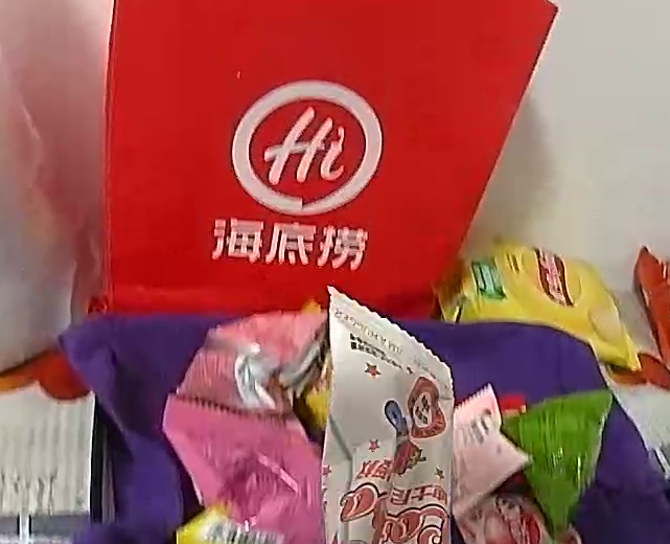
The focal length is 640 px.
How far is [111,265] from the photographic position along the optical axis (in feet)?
1.252

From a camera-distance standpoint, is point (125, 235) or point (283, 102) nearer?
point (283, 102)

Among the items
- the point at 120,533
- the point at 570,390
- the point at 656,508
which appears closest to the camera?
the point at 120,533

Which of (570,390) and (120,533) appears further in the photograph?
(570,390)

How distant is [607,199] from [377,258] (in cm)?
27.8

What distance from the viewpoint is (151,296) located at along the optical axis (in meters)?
0.398

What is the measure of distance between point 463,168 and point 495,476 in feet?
0.594

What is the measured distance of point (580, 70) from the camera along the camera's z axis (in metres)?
0.478

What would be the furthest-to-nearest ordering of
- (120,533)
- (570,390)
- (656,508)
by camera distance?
(570,390)
(656,508)
(120,533)

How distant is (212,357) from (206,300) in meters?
0.068

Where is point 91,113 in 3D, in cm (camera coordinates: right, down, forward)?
(-16.6, -11.4, 41.3)

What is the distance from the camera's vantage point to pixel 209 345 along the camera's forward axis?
0.350 m

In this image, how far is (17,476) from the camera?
316mm

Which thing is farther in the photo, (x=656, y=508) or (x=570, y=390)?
(x=570, y=390)

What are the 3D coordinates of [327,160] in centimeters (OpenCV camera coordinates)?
(-0.5, -6.4, 36.5)

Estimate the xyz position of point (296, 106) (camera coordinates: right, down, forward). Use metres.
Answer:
(-0.022, -0.090, 0.340)

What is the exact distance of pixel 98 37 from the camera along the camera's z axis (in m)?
0.385

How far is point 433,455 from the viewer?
0.109 metres

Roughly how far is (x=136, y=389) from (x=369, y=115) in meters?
0.206

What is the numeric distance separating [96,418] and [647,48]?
0.490 m

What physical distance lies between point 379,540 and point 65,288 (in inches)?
13.76

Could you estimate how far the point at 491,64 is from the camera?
1.100 feet

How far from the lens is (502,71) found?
1.109 feet
